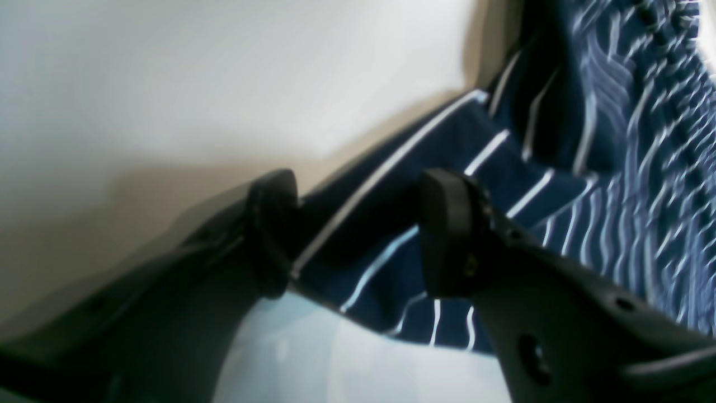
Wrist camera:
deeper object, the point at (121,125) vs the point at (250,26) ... The point at (250,26).
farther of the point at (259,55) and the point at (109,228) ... The point at (259,55).
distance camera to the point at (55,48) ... 8.5 cm.
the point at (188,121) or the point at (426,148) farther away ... The point at (426,148).
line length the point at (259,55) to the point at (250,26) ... 1.1 cm.
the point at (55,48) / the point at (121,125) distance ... 2.6 cm.
